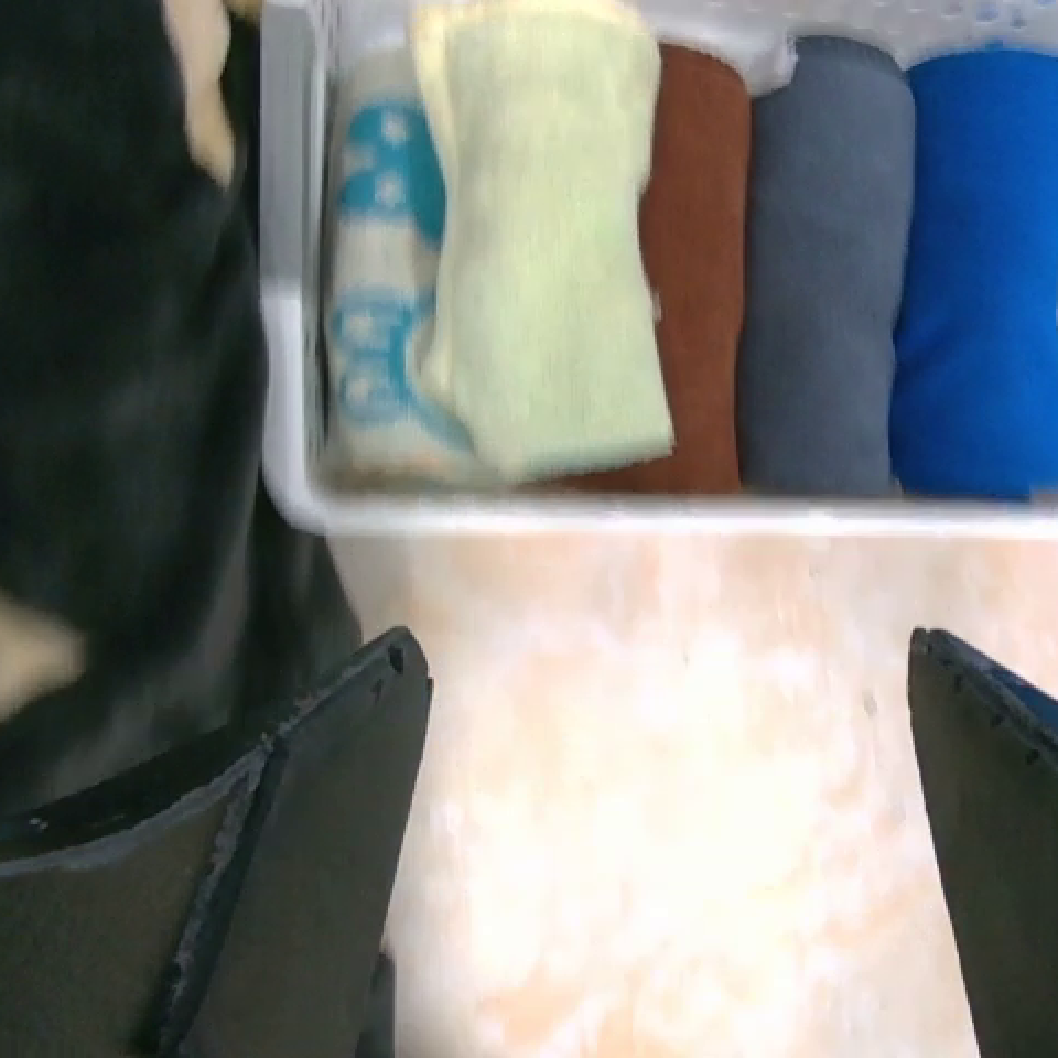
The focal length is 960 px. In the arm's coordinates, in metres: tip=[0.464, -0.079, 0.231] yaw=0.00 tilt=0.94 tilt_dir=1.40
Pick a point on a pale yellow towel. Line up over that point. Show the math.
Pale yellow towel: pixel (536, 67)
Going straight down, the gripper lands at: (535, 606)
Offset right in the picture ≈ -0.013 m
Offset up in the picture ≈ 0.146 m
Picture right, in the arm's axes = (cos(yaw), sin(yaw)) = (cos(0.00), sin(0.00)) = (1.000, 0.000)
Picture up, in the arm's axes = (-sin(yaw), cos(yaw)) = (0.000, 1.000)
Move = offset right × picture right + offset up × picture up = -0.013 × (1.000, 0.000) + 0.146 × (0.000, 1.000) = (-0.013, 0.146) m
New position = tip + move = (0.464, -0.079) + (-0.013, 0.146) = (0.451, 0.067) m
Length of the move = √((-0.013)² + 0.146²) = 0.147 m
Lined up already (within 0.02 m)? 0.147 ≥ 0.02, so no
